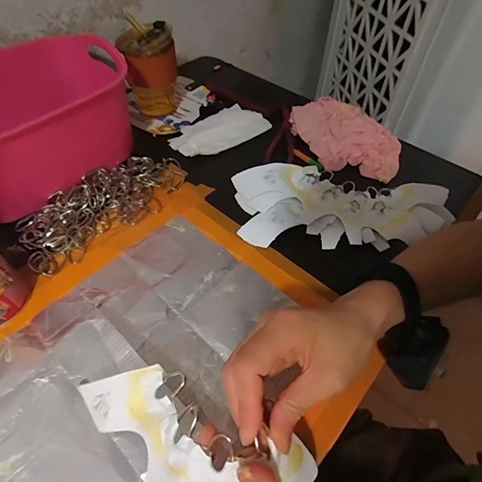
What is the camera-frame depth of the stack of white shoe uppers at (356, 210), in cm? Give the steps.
Opposite edges: (239, 205), (450, 212)
Real size parallel to the image plane ≈ 26.2 cm
Size in pixels = √((450 − 239)² + (212 − 205)²) = 211 px
Focal length ≈ 330 px
Distance from the camera = focal length × real size / size in pixels = 330 × 26.2 / 211 = 41.0 cm
